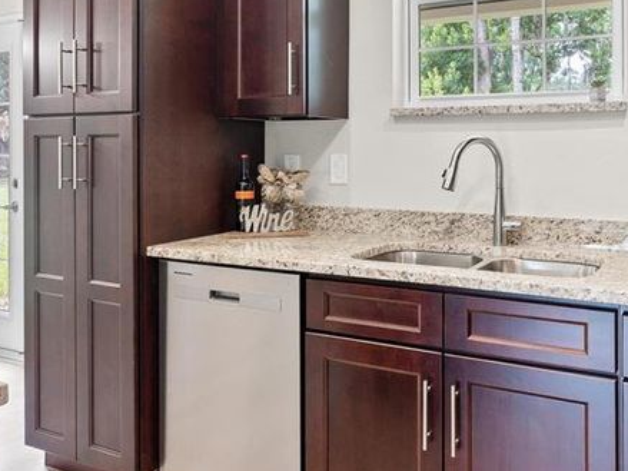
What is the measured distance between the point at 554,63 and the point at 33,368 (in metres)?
2.34

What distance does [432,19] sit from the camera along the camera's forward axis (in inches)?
100

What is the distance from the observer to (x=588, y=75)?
2.25 m

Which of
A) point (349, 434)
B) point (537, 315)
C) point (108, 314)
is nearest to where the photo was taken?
point (537, 315)

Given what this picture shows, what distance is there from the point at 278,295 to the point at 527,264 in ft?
2.76

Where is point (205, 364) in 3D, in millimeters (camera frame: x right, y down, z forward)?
(-362, 433, 2405)

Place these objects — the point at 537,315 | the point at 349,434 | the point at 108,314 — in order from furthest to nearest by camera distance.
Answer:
the point at 108,314 > the point at 349,434 > the point at 537,315

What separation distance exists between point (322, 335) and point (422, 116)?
968mm

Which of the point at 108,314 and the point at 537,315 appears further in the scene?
the point at 108,314

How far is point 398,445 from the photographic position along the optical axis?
2.00 metres

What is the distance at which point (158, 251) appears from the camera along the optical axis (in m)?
2.44

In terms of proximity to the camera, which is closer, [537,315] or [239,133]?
[537,315]

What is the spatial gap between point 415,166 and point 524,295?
0.97 m

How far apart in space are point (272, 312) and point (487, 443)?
30.4 inches

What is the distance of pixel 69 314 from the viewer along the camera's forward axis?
8.76 feet

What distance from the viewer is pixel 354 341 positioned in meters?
2.04

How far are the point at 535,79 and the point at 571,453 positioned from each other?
4.36ft

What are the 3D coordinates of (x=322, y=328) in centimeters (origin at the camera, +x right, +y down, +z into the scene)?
(3, 28, 210)

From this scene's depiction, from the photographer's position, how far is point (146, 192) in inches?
96.3

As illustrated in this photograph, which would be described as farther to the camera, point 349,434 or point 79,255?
point 79,255

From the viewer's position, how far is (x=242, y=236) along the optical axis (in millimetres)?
2650

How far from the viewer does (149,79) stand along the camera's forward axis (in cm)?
240

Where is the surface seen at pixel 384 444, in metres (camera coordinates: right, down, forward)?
(0.22, 0.61, 2.02)
